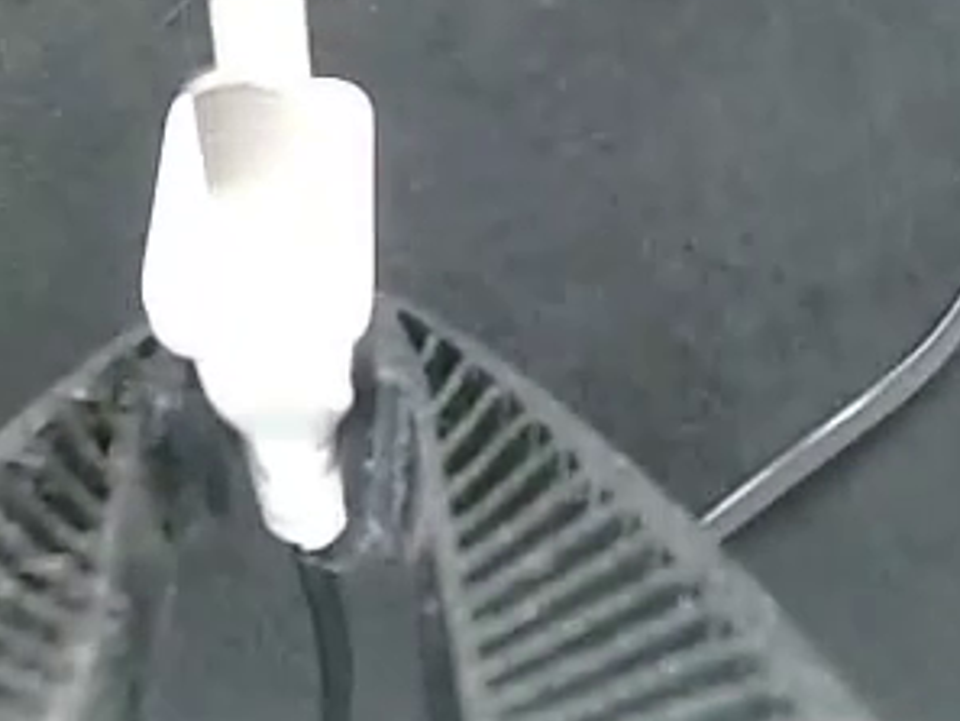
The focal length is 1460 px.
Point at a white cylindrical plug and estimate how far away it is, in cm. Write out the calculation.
Position in the image: (253, 218)
Endpoints: (147, 245), (373, 245)
Size in pixels = 373 - 147 = 226 px
Real size ~ 1.9 cm
Distance = focal length * real size / size in pixels = 1460 * 1.9 / 226 = 12.3 cm
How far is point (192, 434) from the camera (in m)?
0.117
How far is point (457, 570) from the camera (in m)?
0.098
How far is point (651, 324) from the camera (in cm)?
22.8
